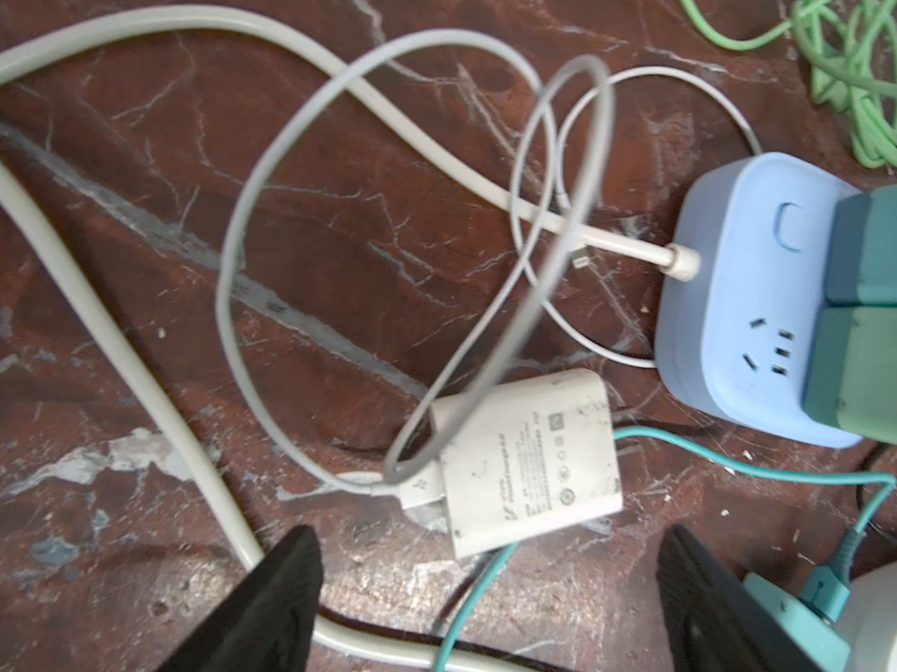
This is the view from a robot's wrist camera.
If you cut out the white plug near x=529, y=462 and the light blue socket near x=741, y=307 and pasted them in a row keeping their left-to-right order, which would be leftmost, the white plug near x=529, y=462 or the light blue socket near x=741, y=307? the white plug
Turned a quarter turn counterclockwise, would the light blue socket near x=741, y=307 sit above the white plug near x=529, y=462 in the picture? yes
